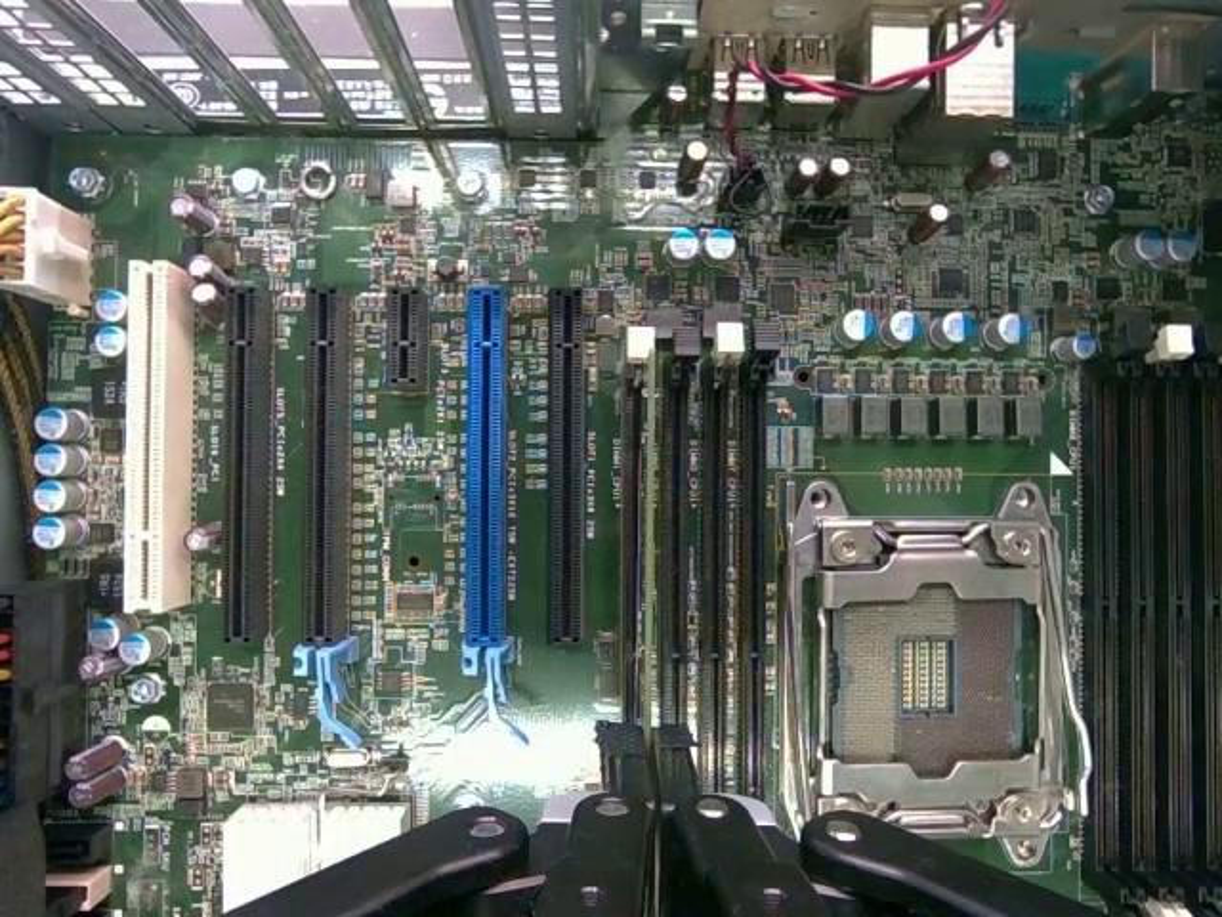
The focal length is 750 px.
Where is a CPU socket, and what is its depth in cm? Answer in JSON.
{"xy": [930, 717], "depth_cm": 19.9}
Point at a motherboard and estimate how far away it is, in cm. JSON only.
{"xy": [482, 453], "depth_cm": 19.4}
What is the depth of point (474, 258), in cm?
20.0
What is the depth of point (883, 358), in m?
0.203
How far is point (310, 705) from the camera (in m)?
0.196
